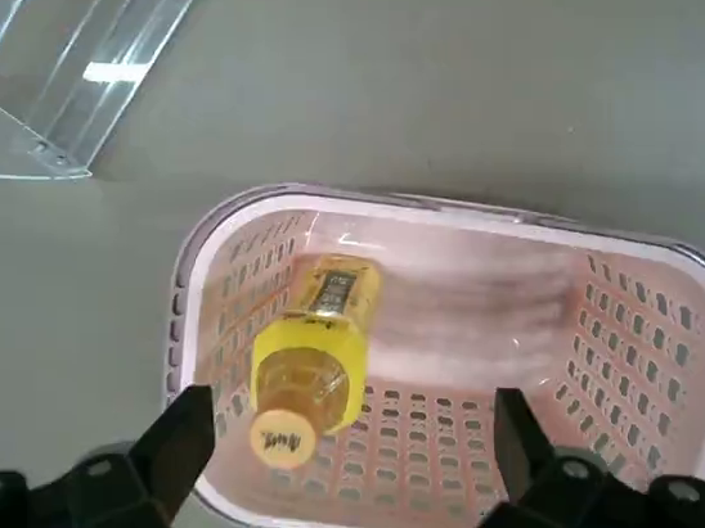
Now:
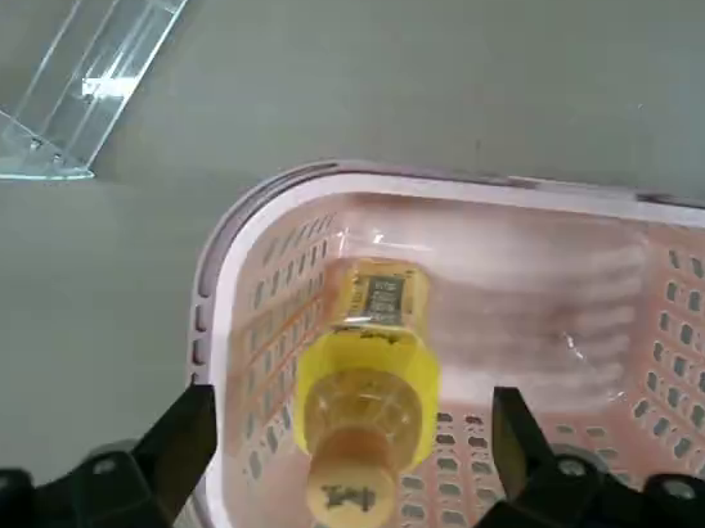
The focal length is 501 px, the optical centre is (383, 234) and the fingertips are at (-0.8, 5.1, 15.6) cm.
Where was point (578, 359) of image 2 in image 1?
[513, 348]
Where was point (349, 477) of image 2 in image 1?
[282, 426]
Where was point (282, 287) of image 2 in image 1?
[249, 279]
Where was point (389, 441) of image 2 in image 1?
[317, 404]
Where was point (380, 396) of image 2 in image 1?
[314, 369]
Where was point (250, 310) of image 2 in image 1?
[219, 298]
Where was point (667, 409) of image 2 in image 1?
[579, 391]
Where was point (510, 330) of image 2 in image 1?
[454, 322]
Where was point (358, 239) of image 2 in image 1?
[322, 238]
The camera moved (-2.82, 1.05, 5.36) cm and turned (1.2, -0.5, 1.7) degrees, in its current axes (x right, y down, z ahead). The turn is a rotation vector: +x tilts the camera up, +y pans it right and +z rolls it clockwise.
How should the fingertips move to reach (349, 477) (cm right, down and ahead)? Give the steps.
In image 1: (282, 426)
Lens distortion: small
Without the rotation = (282, 426) rotated by (-1.2, 0.5, -1.7) degrees = (292, 441)
Parallax in x = 292 - 349 = -57 px
Pixels from centre = 292 - 383 = -91 px
Depth = (focal length × move right - pixels from centre × move ahead) / parallax = (501 × (-2.82) - (-91) × 5.36) / (-57) = (-1412.82 - (-487.76)) / (-57) = -925.06 / (-57) = 16.2 cm
Right of the camera = (x - centre x) × depth / focal length = (349 - 383) × 16.2 / 501 = -1.1 cm
Down from the camera = (y - centre y) × depth / focal length = (477 - 234) × 16.2 / 501 = 7.9 cm
From the fingertips = (right, down, depth) - fingertips = (-1.1, 7.9, 16.2) - (-0.8, 5.1, 15.6) = (-0.3, 2.8, 0.6) cm
Would the fingertips close on that exact spot? no
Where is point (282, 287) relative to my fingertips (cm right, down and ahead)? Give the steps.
In image 1: (249, 279)
Lens distortion: small
Without the rotation = (249, 279) rotated by (-1.2, 0.5, -1.7) degrees = (255, 293)
Parallax in x = 255 - 282 = -27 px
Pixels from centre = 255 - 383 = -128 px
Depth = (focal length × move right - pixels from centre × move ahead) / parallax = (501 × (-2.82) - (-128) × 5.36) / (-27) = (-1412.82 - (-686.08)) / (-27) = -726.74 / (-27) = 26.9 cm
Right of the camera = (x - centre x) × depth / focal length = (282 - 383) × 26.9 / 501 = -5.4 cm
Down from the camera = (y - centre y) × depth / focal length = (287 - 234) × 26.9 / 501 = 2.8 cm
From the fingertips = (right, down, depth) - fingertips = (-5.4, 2.8, 26.9) - (-0.8, 5.1, 15.6) = (-4.6, -2.3, 11.3) cm
Would the fingertips close on that exact spot? no
